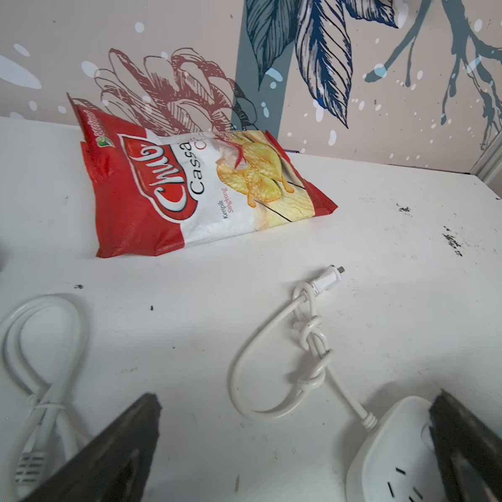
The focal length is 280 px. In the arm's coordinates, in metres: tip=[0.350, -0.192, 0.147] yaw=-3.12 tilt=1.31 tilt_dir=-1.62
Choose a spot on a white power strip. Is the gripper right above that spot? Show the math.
White power strip: pixel (394, 471)
Going straight down, the gripper lands at: (231, 492)
Offset right in the picture ~ 0.102 m
Offset up in the picture ~ 0.009 m
Picture right, in the arm's axes = (cos(yaw), sin(yaw)) = (cos(-3.12), sin(-3.12)) = (-1.000, -0.022)
Picture up, in the arm's axes = (-sin(yaw), cos(yaw)) = (0.022, -1.000)
Move = offset right * picture right + offset up * picture up = 0.102 * (-1.000, -0.022) + 0.009 * (0.022, -1.000) = (-0.102, -0.011) m
Goal = tip + move = (0.350, -0.192) + (-0.102, -0.011) = (0.248, -0.203) m
Length of the move = sqrt((-0.102)**2 + (-0.011)**2) = 0.103 m
Lined up (within 0.02 m)? 0.103 >= 0.02, so no
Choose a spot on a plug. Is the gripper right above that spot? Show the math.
Plug: pixel (330, 277)
Going straight down, the gripper lands at: (231, 492)
Offset right in the picture ~ 0.074 m
Offset up in the picture ~ 0.162 m
Picture right, in the arm's axes = (cos(yaw), sin(yaw)) = (cos(-3.12), sin(-3.12)) = (-1.000, -0.022)
Picture up, in the arm's axes = (-sin(yaw), cos(yaw)) = (0.022, -1.000)
Move = offset right * picture right + offset up * picture up = 0.074 * (-1.000, -0.022) + 0.162 * (0.022, -1.000) = (-0.070, -0.164) m
Goal = tip + move = (0.350, -0.192) + (-0.070, -0.164) = (0.280, -0.356) m
Length of the move = sqrt((-0.070)**2 + (-0.164)**2) = 0.178 m
Lined up (within 0.02 m)? 0.178 >= 0.02, so no
